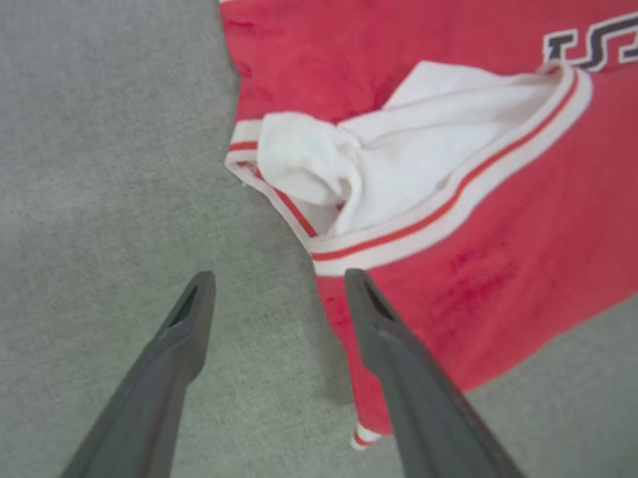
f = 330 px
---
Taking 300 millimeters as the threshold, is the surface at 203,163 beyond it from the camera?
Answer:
No.
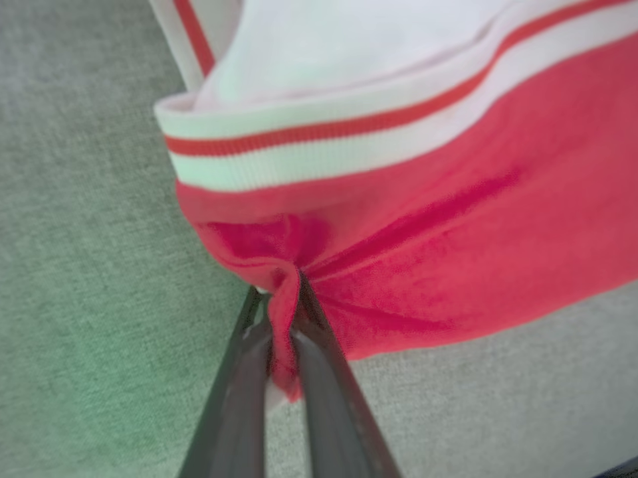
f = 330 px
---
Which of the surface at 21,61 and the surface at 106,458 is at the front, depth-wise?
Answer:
surface at 21,61
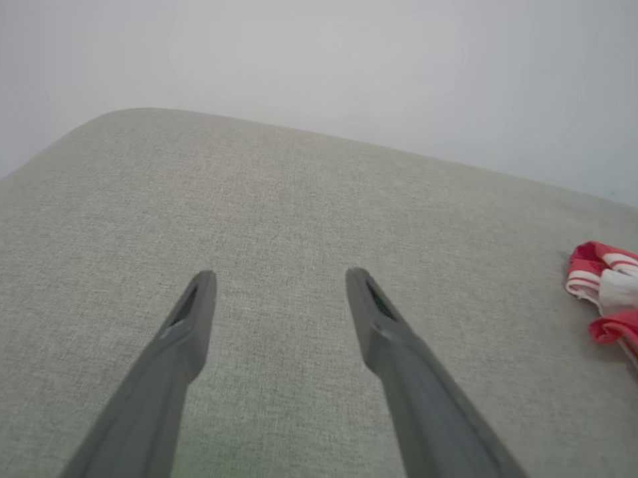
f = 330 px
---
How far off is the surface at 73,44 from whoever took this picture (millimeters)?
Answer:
453
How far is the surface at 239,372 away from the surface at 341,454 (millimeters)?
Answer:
62
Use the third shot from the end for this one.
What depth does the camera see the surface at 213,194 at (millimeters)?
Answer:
156
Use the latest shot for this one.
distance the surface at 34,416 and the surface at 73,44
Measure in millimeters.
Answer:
565
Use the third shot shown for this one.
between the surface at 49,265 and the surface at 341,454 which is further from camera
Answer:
surface at 49,265
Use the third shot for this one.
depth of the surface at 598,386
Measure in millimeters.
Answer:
211
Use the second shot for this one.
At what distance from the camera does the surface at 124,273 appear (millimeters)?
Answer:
77
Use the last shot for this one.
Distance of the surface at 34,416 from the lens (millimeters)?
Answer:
134
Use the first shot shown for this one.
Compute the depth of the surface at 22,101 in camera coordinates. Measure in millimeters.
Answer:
150
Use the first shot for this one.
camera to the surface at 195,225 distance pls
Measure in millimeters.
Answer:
154
